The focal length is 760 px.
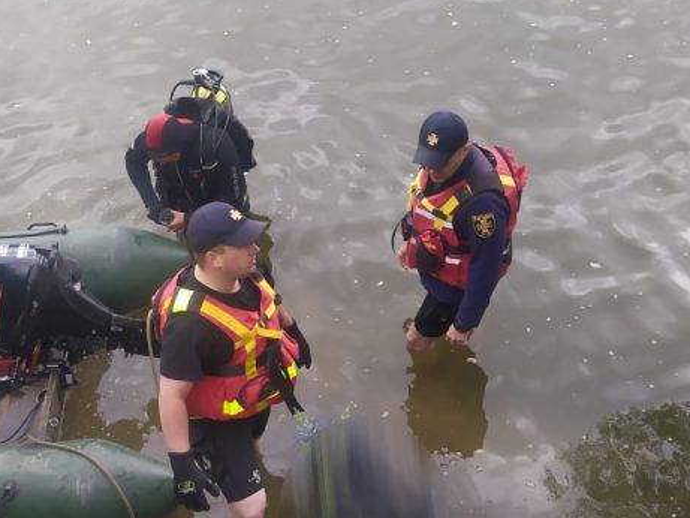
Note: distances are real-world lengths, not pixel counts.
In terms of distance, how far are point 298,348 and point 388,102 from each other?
3.96 m

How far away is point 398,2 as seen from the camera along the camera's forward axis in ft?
27.0

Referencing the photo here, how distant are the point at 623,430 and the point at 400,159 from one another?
2.94m

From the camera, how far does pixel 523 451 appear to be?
4331 mm

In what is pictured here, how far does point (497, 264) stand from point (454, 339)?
55cm

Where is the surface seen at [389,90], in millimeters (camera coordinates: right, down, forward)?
(396, -1528, 7112)

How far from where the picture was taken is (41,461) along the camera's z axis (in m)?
3.54

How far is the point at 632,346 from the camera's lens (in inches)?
190

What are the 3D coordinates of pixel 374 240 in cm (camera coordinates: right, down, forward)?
(22, -13, 577)

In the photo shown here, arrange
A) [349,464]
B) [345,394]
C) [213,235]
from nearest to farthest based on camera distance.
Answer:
[213,235] → [349,464] → [345,394]

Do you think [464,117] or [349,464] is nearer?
[349,464]

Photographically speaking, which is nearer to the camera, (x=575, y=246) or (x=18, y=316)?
(x=18, y=316)

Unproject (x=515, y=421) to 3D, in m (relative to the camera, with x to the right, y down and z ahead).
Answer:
(1.00, 0.96, 4.50)

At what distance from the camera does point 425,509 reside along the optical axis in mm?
3660

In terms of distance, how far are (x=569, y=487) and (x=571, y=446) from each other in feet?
0.95

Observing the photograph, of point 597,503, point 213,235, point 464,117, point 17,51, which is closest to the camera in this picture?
point 213,235

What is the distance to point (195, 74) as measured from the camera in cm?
480

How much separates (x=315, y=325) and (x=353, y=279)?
1.68 ft

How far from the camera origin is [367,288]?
541 centimetres

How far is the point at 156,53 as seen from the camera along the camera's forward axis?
7897 mm

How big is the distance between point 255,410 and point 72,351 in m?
1.67

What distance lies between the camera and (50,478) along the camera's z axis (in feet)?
11.4

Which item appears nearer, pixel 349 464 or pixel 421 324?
pixel 349 464
